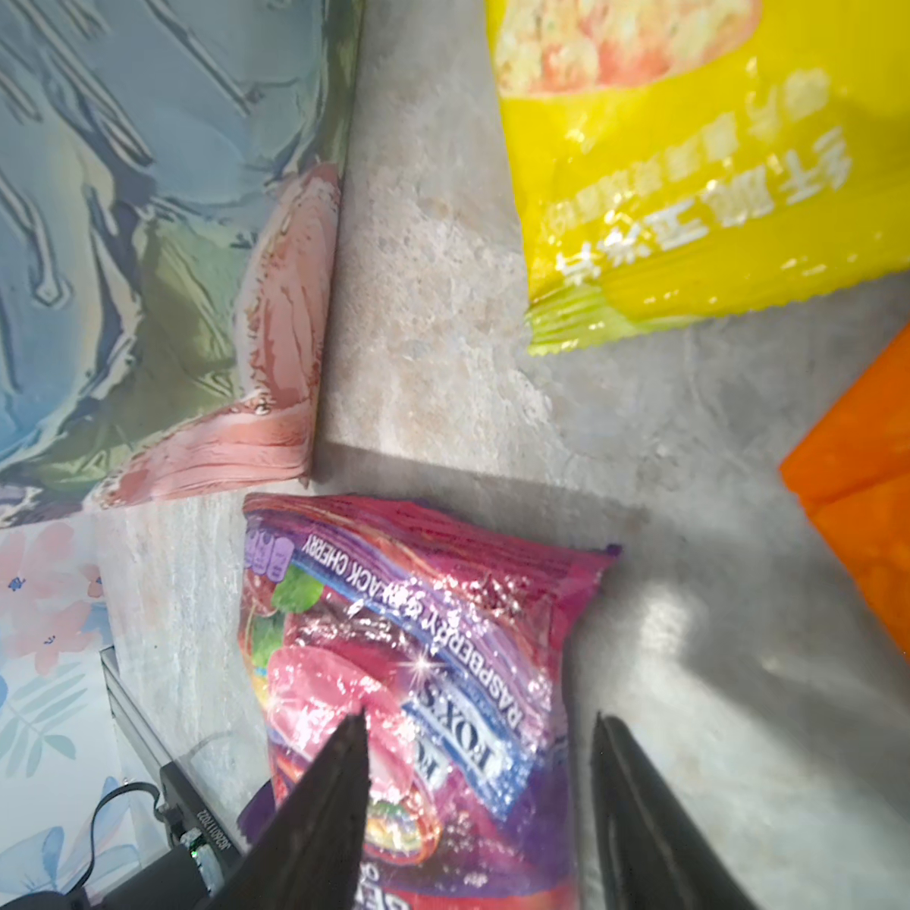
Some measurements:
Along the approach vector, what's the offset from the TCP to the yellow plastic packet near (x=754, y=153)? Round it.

approximately 2 centimeters

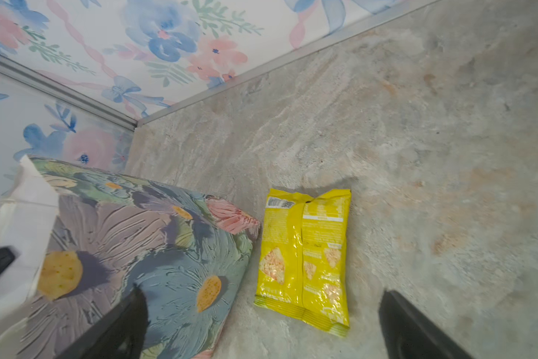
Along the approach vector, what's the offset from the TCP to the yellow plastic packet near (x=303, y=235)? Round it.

approximately 17 centimeters

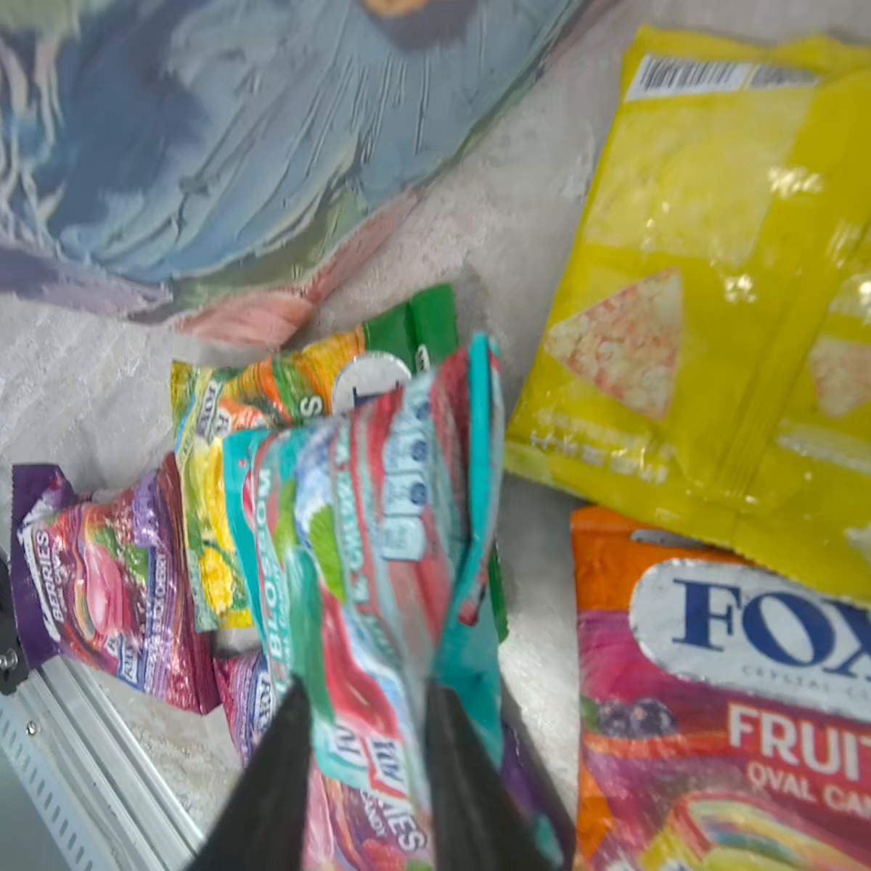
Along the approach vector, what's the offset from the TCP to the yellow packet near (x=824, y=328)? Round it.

approximately 7 centimeters

